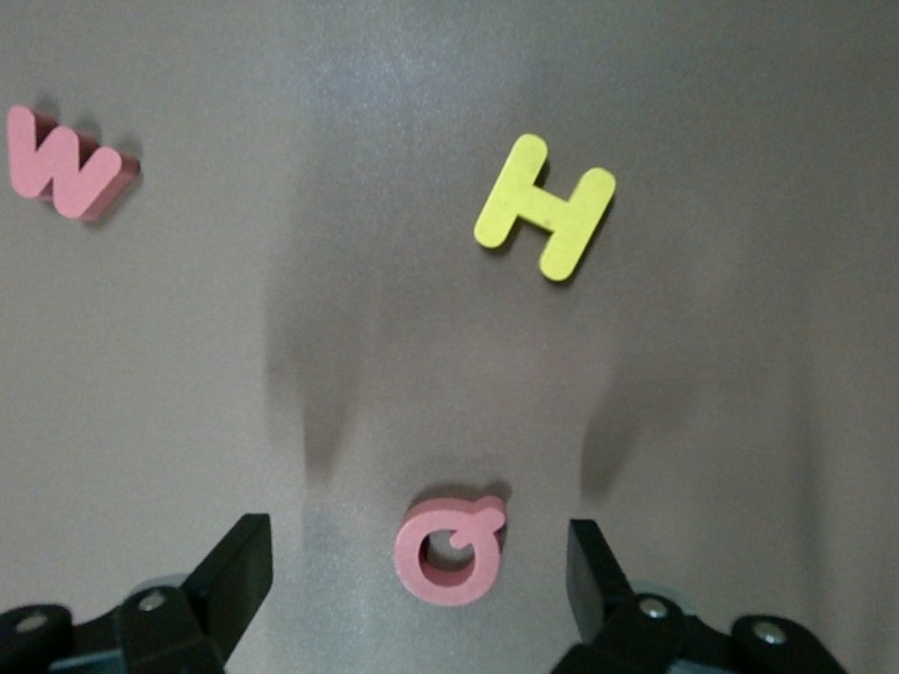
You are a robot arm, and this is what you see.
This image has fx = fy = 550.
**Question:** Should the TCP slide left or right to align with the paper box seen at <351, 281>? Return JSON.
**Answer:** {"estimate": null}

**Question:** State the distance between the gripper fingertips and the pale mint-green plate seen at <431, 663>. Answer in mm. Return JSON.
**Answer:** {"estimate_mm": null}

